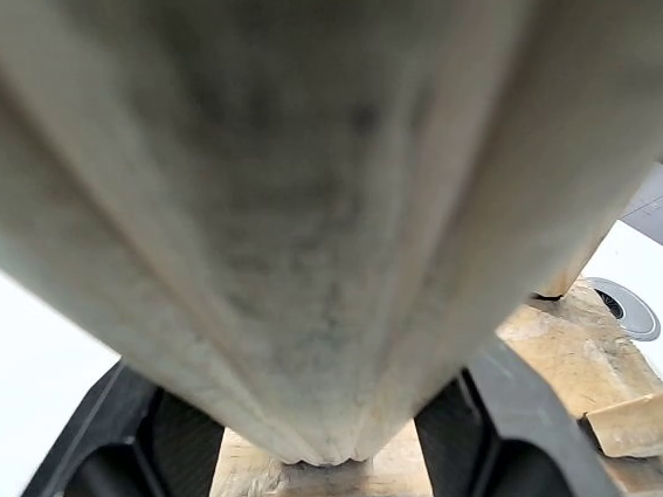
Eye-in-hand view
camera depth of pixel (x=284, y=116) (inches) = 1.4
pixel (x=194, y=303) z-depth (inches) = 2.1
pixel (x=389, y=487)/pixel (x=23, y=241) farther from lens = pixel (x=389, y=487)
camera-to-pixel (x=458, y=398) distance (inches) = 2.5
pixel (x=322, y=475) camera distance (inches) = 3.8
